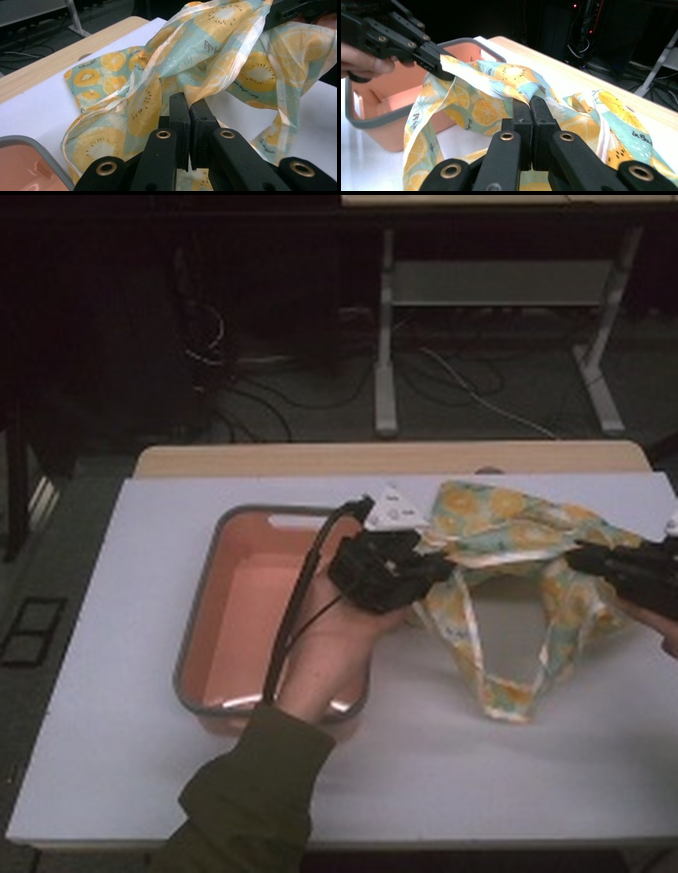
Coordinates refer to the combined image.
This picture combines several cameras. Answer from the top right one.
Is the tray located at (373, 119) at less than 100 mm from the camera? Answer yes or no. no
Find how much deeper point (460, 128) is than point (565, 134) in this image. 259 mm
Depth estimate for point (385, 180), please. 260 mm
200 mm: is point (663, 151) farther than that from the camera? Answer yes or no. yes
